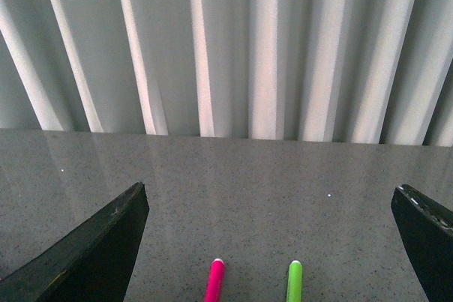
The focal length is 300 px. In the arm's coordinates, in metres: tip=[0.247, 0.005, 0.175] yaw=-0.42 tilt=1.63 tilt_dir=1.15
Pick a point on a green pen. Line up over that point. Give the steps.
Green pen: at (294, 280)
Spot straight below the gripper: below the picture
Error right in the picture ≈ 0.047 m
Error up in the picture ≈ 0.150 m
Picture right, in the arm's axes = (cos(yaw), sin(yaw)) = (cos(-0.42), sin(-0.42)) = (0.913, -0.408)
Picture up, in the arm's axes = (-sin(yaw), cos(yaw)) = (0.408, 0.913)
Move = error right × picture right + error up × picture up = 0.047 × (0.913, -0.408) + 0.150 × (0.408, 0.913) = (0.104, 0.118) m
Goal = tip + move = (0.247, 0.005) + (0.104, 0.118) = (0.351, 0.123) m
Distance to move = √(0.104² + 0.118²) = 0.157 m
Already lined up (within 0.02 m)? 0.157 ≥ 0.02, so no
